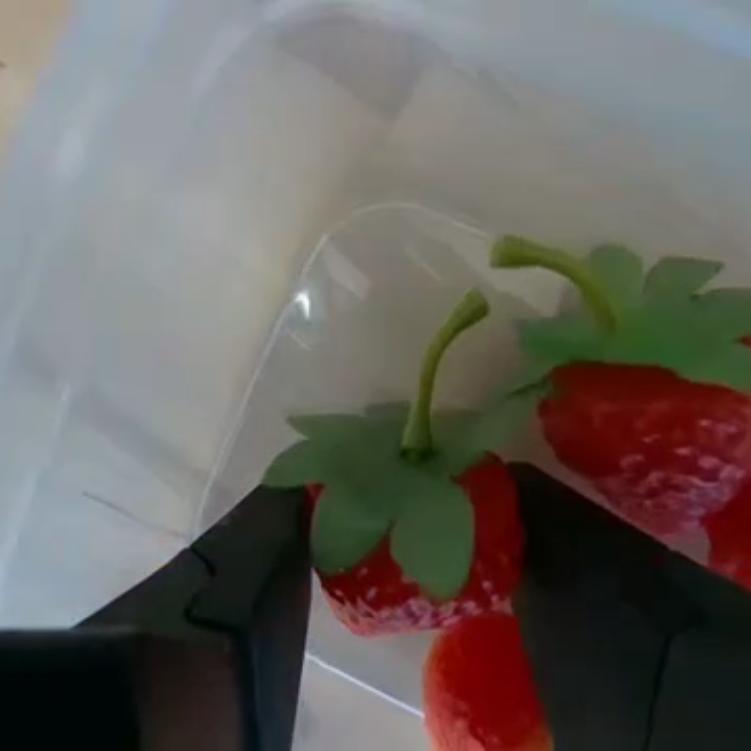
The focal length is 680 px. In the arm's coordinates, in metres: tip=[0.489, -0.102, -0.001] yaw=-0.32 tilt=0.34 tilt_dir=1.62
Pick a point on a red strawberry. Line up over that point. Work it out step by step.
Red strawberry: pixel (414, 553)
Where the gripper would land: (419, 500)
Gap right in the image ≈ 0.001 m
Gap up in the image ≈ -0.002 m
Image right, in the arm's axes = (cos(yaw), sin(yaw)) = (cos(-0.32), sin(-0.32)) = (0.949, -0.315)
Image up, in the arm's axes = (-sin(yaw), cos(yaw)) = (0.315, 0.949)
Move = gap right · image right + gap up · image up = 0.001 · (0.949, -0.315) + (-0.002) · (0.315, 0.949) = (0.000, -0.002) m
New position = tip + move = (0.489, -0.102) + (0.000, -0.002) = (0.489, -0.104) m
Length of the move = √(0.000² + (-0.002)²) = 0.002 m
Already lined up (within 0.02 m)? 0.002 < 0.02, so yes
